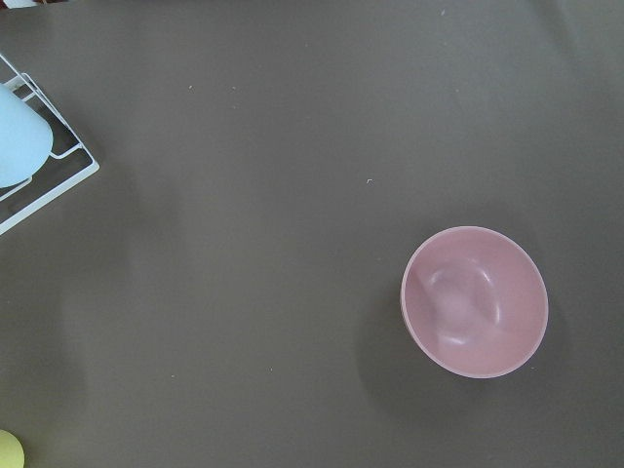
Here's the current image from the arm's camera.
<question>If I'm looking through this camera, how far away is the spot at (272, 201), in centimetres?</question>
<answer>approximately 46 cm</answer>
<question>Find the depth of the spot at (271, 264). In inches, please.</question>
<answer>approximately 17 in</answer>
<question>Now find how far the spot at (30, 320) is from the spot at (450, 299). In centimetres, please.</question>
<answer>approximately 39 cm</answer>
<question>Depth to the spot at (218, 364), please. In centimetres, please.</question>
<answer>approximately 41 cm</answer>
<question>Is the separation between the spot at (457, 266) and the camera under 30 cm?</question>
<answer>no</answer>
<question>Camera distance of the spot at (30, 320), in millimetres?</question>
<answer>approximately 411 mm</answer>
